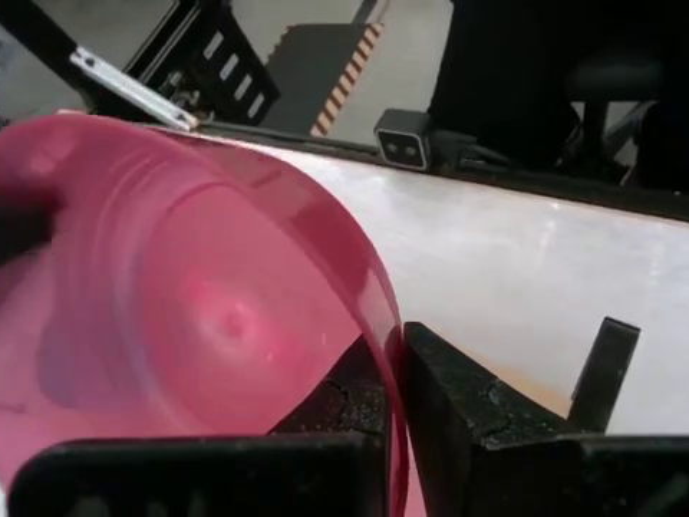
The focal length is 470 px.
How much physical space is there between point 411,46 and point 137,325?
131.9cm

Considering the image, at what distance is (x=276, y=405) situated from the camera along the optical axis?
141mm

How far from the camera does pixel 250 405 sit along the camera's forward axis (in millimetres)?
144

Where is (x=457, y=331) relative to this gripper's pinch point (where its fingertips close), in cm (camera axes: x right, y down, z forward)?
(6.8, 3.2, 22.2)

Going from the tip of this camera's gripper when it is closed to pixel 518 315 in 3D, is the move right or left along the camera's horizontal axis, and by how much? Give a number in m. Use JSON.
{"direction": "right", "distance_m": 0.109}

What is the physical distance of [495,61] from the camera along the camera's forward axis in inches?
25.99

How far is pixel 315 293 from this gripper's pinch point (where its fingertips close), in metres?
0.028

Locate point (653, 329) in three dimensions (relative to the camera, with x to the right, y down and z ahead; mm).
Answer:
(198, 46, 291)

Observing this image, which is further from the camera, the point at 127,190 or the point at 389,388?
the point at 127,190

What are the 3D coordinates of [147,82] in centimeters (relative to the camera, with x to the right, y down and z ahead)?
(-22.9, -20.4, 54.3)

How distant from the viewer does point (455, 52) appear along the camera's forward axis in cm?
68.6

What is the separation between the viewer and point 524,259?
0.339m

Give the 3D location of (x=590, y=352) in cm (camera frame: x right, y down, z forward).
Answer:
(15.9, 6.1, 29.5)

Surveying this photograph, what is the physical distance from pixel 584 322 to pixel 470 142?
0.559 ft

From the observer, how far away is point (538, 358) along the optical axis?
304 millimetres

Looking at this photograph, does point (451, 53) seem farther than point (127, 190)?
Yes

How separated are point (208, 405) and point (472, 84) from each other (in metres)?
0.664

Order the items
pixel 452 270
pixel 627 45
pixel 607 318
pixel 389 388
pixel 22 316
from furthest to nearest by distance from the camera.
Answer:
pixel 627 45 > pixel 452 270 > pixel 607 318 > pixel 22 316 > pixel 389 388

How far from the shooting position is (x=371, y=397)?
68mm

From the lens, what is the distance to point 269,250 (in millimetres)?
127

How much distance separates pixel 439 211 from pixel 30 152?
30.7 centimetres

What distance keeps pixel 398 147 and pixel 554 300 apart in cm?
18.2

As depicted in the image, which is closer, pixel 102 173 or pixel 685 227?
pixel 102 173

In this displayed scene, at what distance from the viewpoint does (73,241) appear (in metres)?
0.138

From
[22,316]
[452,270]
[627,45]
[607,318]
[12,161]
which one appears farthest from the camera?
[627,45]

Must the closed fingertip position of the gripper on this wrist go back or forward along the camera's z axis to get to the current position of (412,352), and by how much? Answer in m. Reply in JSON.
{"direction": "back", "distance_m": 0.021}

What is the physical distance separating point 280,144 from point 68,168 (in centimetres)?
37.2
